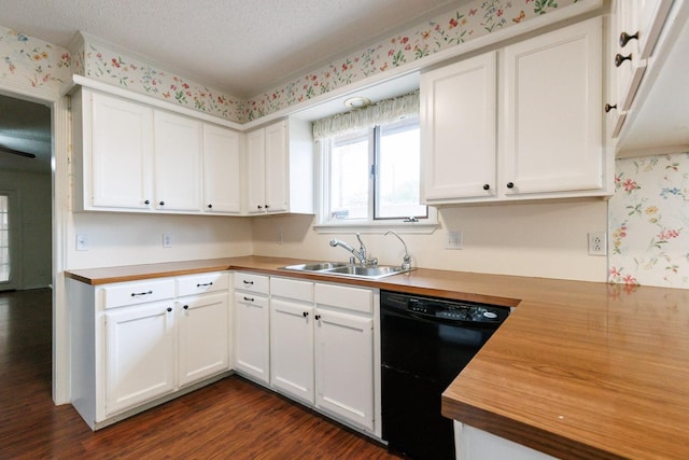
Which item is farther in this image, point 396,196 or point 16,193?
point 16,193

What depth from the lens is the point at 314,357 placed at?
1.95m

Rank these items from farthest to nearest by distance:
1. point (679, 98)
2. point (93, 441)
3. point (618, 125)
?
point (93, 441)
point (618, 125)
point (679, 98)

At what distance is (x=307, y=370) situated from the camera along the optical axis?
1.99 metres

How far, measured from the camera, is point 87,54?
2.14 m

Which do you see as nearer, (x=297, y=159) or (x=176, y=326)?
(x=176, y=326)

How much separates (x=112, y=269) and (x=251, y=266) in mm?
919

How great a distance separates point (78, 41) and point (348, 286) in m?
2.43

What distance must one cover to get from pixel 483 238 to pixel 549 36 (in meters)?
1.04

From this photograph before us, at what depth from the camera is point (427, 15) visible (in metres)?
1.96

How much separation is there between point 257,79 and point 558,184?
2472 millimetres

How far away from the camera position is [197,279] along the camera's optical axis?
227cm

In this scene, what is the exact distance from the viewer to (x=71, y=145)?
2191mm

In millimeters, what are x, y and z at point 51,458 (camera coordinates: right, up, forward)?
(-1486, -1156, 1624)

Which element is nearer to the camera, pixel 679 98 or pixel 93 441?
pixel 679 98

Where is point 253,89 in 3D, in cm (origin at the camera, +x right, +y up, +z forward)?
(-86, 132, 303)

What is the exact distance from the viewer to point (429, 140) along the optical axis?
1.83 metres

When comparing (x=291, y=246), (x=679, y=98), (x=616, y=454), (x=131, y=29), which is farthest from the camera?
(x=291, y=246)

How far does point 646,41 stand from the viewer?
75cm

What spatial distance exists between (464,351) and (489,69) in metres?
1.37

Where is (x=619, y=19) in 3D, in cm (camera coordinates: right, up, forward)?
(97, 74, 113)

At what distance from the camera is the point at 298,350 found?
2.04 metres

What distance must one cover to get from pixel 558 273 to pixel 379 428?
1.23m
